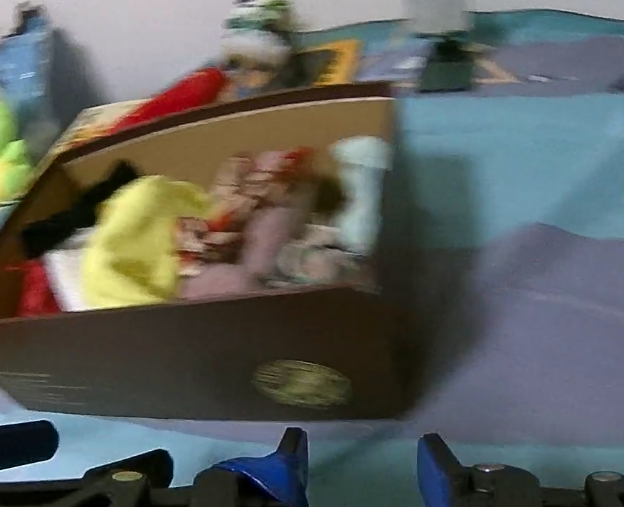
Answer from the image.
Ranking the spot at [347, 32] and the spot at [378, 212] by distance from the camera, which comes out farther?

spot at [347, 32]

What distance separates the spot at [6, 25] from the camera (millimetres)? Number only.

802

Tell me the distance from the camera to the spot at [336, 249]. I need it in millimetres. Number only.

341

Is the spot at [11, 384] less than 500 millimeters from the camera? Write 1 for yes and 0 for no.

1

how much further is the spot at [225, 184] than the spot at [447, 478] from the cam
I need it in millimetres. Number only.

287

